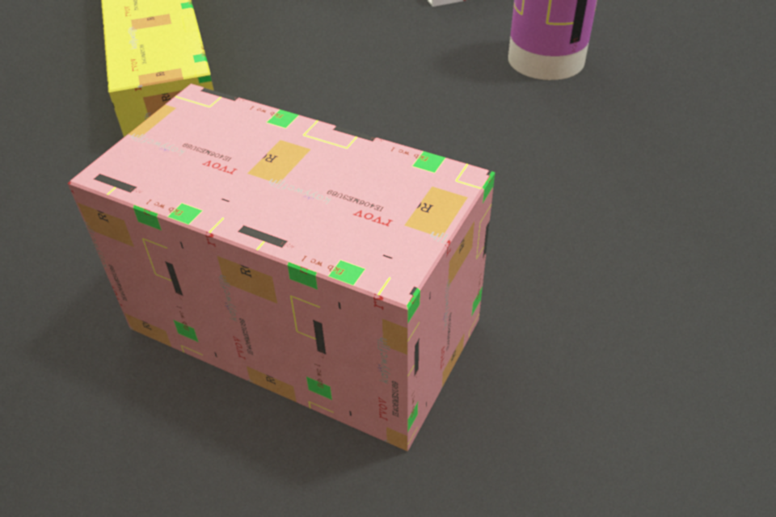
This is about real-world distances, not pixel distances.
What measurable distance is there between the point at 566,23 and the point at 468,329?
201 millimetres

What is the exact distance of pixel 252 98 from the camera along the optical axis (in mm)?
412

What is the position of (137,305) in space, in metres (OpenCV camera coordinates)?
(-0.095, 0.018, 0.278)

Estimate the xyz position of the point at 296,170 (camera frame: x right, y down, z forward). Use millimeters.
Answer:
(-30, -29, 243)

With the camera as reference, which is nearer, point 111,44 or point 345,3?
point 111,44

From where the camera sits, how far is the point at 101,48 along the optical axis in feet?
1.489

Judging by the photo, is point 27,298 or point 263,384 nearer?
point 263,384

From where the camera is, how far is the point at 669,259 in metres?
0.318

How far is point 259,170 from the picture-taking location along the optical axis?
243mm

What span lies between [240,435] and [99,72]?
0.273 metres

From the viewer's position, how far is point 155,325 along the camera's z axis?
283 mm

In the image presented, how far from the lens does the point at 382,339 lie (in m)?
0.216

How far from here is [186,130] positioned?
260 millimetres

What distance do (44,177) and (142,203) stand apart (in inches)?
6.49

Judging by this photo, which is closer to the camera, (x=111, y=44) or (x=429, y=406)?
(x=429, y=406)

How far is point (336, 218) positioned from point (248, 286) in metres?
0.036

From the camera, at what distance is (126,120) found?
0.368 m

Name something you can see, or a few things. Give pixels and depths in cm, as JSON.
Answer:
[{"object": "box", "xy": [294, 254], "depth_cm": 21.5}]
